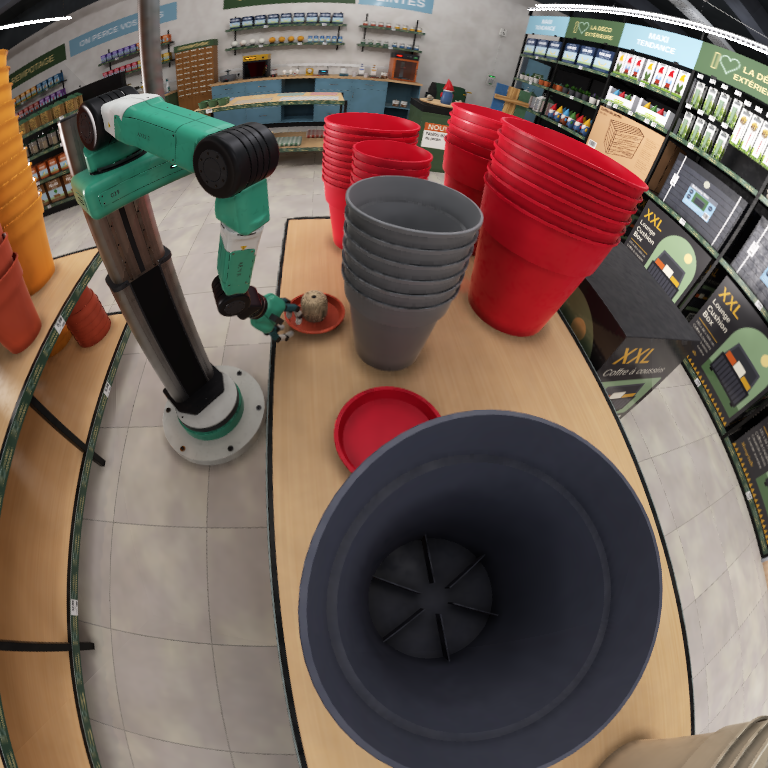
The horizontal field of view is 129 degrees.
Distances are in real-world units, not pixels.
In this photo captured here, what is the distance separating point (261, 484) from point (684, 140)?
3.79 meters

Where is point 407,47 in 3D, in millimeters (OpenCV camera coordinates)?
(380, -5436, 3595)

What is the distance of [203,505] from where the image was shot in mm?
1141

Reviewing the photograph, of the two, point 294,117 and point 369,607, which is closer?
point 369,607

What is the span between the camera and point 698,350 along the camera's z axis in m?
1.89

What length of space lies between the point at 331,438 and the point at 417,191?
59.3 cm

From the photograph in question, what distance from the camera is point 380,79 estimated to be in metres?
3.78

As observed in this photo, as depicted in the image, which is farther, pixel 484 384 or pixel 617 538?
pixel 484 384

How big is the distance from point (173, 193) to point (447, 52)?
5.05 meters

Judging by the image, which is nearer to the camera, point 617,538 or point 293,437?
point 617,538

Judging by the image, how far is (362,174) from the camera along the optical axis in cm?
71.5

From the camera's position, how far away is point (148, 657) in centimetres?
74.4

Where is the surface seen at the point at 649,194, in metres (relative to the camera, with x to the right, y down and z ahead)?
(2.366, -1.689, 2.057)

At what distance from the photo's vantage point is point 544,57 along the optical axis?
2.68 m

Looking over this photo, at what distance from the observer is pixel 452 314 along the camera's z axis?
1.04 m

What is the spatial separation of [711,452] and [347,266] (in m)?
2.66

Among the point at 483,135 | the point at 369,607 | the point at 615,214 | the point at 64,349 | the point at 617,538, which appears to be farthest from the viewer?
the point at 64,349

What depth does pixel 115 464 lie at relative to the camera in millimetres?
1150

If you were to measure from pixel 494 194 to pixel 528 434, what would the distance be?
0.65 metres

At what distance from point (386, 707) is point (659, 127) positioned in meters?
3.81

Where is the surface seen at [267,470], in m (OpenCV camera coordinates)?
(-0.251, 0.186, 0.691)

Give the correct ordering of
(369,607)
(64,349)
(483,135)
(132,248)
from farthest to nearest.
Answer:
1. (64,349)
2. (483,135)
3. (132,248)
4. (369,607)

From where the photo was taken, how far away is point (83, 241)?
2.09 metres
